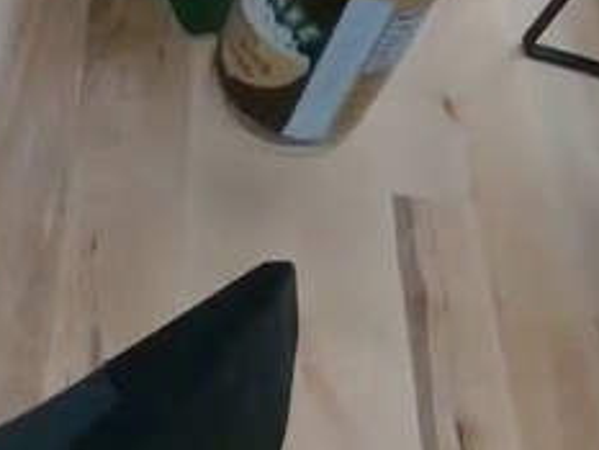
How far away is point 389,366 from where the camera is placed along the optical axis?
0.33 meters

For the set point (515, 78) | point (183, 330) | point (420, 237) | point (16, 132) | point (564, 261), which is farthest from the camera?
point (515, 78)

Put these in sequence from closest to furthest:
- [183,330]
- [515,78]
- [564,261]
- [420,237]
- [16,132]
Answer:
[183,330], [16,132], [420,237], [564,261], [515,78]

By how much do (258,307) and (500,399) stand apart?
0.27m

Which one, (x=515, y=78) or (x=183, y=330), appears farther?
(x=515, y=78)

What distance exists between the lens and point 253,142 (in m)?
0.36

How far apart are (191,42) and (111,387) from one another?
318 millimetres

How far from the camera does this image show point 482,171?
15.78 inches

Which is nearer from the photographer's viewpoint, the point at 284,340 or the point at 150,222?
the point at 284,340

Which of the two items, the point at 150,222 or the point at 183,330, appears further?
the point at 150,222

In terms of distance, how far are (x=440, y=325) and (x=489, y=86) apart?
5.92 inches

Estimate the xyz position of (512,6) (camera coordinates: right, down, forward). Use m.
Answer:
(0.127, -0.130, 0.476)

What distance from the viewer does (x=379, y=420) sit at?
12.54 inches

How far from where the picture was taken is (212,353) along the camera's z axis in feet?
0.27

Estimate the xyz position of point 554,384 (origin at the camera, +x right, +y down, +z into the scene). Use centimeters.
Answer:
(11.0, 6.9, 35.3)

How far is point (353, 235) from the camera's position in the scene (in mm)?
357

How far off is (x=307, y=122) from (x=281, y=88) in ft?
0.06

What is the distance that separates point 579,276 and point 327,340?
0.457ft

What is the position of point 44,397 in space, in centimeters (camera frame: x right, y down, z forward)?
(-8.0, 5.4, 28.5)

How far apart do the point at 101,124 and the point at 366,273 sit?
12.2cm

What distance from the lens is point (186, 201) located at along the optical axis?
33.7cm

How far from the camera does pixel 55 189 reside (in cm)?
32.1

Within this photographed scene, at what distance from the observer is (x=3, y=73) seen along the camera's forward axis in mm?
337
